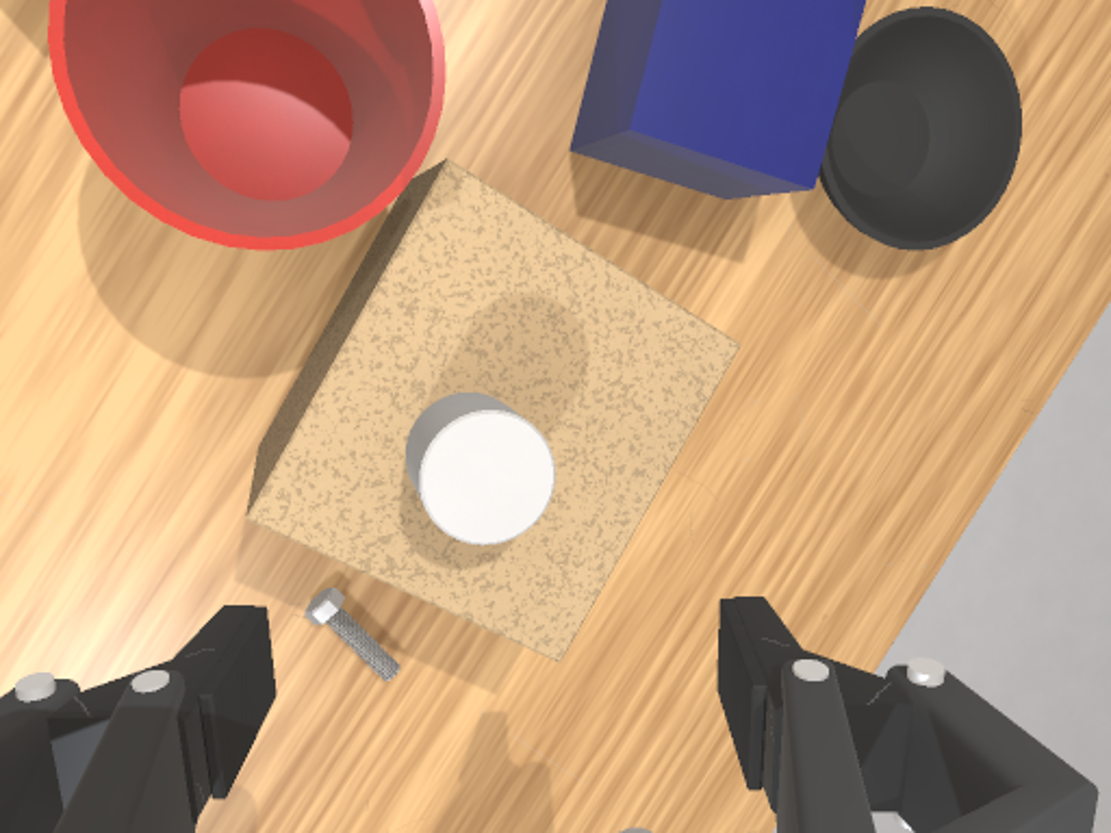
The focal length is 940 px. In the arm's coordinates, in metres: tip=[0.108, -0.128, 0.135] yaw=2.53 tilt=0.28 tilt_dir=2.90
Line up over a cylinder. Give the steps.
Cylinder: at (480, 469)
Spot straight below the gripper: (417, 493)
Error right in the image ≈ 0.011 m
Error up in the image ≈ 0.012 m
Image right, in the arm's axes = (cos(yaw), sin(yaw)) = (cos(2.53), sin(2.53)) = (-0.819, 0.574)
Image up, in the arm's axes = (-sin(yaw), cos(yaw)) = (-0.574, -0.819)
Move = error right × image right + error up × image up = 0.011 × (-0.819, 0.574) + 0.012 × (-0.574, -0.819) = (-0.016, -0.004) m
Goal = tip + move = (0.108, -0.128) + (-0.016, -0.004) = (0.092, -0.132) m
Length of the move = √((-0.016)² + (-0.004)²) = 0.016 m
Lined up already (within 0.02 m)? 0.016 < 0.02, so yes
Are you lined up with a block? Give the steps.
Block: at (717, 92)
Spot straight below the gripper: (417, 493)
Error right in the image ≈ 0.096 m
Error up in the image ≈ 0.107 m
Image right, in the arm's axes = (cos(yaw), sin(yaw)) = (cos(2.53), sin(2.53)) = (-0.819, 0.574)
Image up, in the arm's axes = (-sin(yaw), cos(yaw)) = (-0.574, -0.819)
Move = error right × image right + error up × image up = 0.096 × (-0.819, 0.574) + 0.107 × (-0.574, -0.819) = (-0.140, -0.033) m
Goal = tip + move = (0.108, -0.128) + (-0.140, -0.033) = (-0.032, -0.161) m
Length of the move = √((-0.140)² + (-0.033)²) = 0.144 m
Lined up (within 0.02 m)? 0.144 ≥ 0.02, so no
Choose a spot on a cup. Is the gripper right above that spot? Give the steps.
Cup: at (252, 109)
Spot straight below the gripper: (417, 493)
Error right in the image ≈ -0.037 m
Error up in the image ≈ 0.107 m
Image right, in the arm's axes = (cos(yaw), sin(yaw)) = (cos(2.53), sin(2.53)) = (-0.819, 0.574)
Image up, in the arm's axes = (-sin(yaw), cos(yaw)) = (-0.574, -0.819)
Move = error right × image right + error up × image up = -0.037 × (-0.819, 0.574) + 0.107 × (-0.574, -0.819) = (-0.031, -0.109) m
Goal = tip + move = (0.108, -0.128) + (-0.031, -0.109) = (0.077, -0.237) m
Length of the move = √((-0.031)² + (-0.109)²) = 0.113 m
Lined up (within 0.02 m)? 0.113 ≥ 0.02, so no
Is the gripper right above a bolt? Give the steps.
Bolt: at (350, 632)
Spot straight below the gripper: (417, 493)
Error right in the image ≈ -0.017 m
Error up in the image ≈ -0.070 m
Image right, in the arm's axes = (cos(yaw), sin(yaw)) = (cos(2.53), sin(2.53)) = (-0.819, 0.574)
Image up, in the arm's axes = (-sin(yaw), cos(yaw)) = (-0.574, -0.819)
Move = error right × image right + error up × image up = -0.017 × (-0.819, 0.574) + (-0.070) × (-0.574, -0.819) = (0.054, 0.048) m
Goal = tip + move = (0.108, -0.128) + (0.054, 0.048) = (0.162, -0.080) m
Length of the move = √(0.054² + 0.048²) = 0.072 m
Lined up (within 0.02 m)? 0.072 ≥ 0.02, so no
